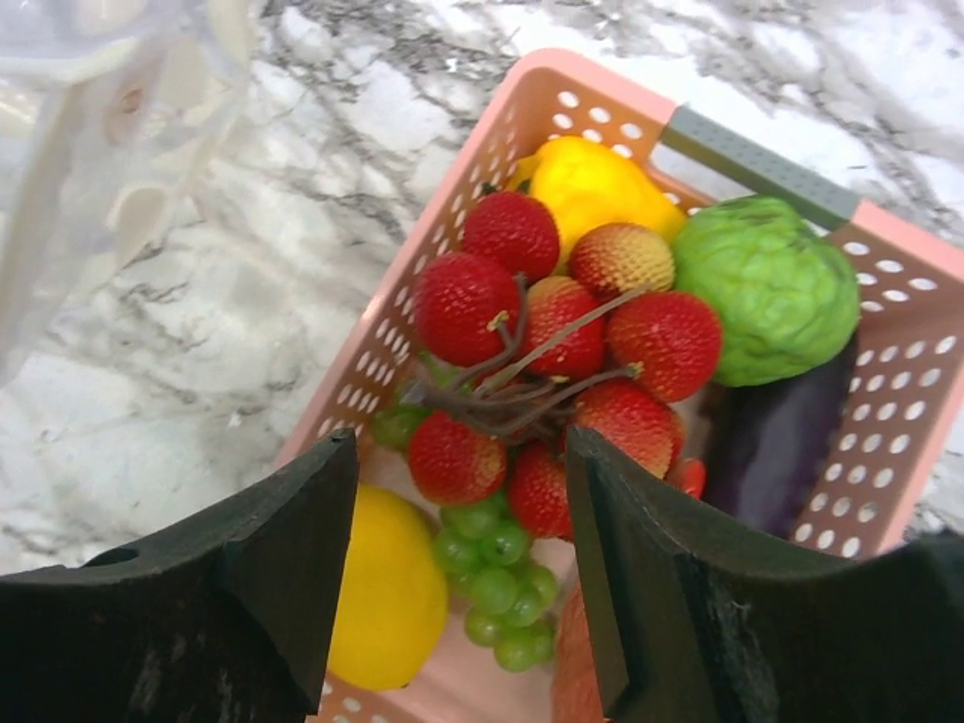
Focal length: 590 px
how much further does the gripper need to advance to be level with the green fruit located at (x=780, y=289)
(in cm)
about 6.8 cm
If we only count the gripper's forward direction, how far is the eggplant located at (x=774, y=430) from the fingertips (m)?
about 0.059 m
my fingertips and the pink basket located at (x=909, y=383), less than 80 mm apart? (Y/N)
N
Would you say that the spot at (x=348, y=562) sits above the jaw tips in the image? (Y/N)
N
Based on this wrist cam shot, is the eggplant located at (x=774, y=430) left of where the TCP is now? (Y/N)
N
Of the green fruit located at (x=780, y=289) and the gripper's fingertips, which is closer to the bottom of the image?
the gripper's fingertips
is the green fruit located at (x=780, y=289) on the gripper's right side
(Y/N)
Y
